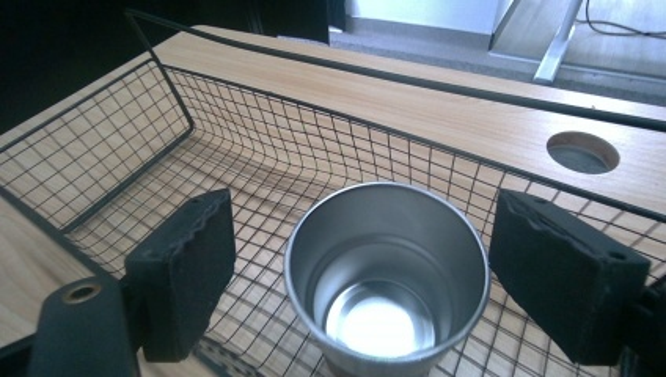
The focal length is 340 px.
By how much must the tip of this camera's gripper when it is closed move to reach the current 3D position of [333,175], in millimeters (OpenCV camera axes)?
(-8, -17, 171)

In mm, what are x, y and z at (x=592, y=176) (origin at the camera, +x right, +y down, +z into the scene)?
(196, -8, 254)

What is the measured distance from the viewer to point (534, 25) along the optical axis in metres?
1.742

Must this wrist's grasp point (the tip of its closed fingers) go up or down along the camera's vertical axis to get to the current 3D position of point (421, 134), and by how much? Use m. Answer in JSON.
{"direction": "up", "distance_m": 0.054}

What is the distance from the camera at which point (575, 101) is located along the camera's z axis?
1.036 ft

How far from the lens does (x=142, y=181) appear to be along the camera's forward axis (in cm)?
30.4

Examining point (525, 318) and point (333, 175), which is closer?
point (525, 318)

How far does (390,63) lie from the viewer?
0.398 metres

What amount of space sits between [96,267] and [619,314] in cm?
18.3

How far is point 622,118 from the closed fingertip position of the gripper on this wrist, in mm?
102

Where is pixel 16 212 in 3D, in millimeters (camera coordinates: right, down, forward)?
(-280, 22, 301)

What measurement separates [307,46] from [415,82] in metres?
0.337

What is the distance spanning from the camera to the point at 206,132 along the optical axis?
339mm

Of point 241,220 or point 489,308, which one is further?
point 241,220

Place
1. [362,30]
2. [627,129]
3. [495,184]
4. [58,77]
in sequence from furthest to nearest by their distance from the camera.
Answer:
[362,30] → [58,77] → [627,129] → [495,184]

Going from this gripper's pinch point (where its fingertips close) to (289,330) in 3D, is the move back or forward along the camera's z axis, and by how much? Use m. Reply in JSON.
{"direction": "forward", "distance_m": 0.090}

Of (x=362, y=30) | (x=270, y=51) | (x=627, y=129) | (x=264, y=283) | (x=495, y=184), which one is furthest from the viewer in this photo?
(x=362, y=30)

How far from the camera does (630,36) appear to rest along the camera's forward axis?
1566 mm

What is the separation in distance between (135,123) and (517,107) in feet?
1.275

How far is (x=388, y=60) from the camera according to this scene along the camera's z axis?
403 mm

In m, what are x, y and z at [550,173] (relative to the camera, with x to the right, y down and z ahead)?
(0.167, -0.011, 0.259)

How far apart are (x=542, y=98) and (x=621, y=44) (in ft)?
5.669

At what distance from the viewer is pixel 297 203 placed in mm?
267

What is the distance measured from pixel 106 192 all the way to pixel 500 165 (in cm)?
31.5

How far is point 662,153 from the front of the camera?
0.855 ft

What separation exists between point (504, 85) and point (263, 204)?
268mm
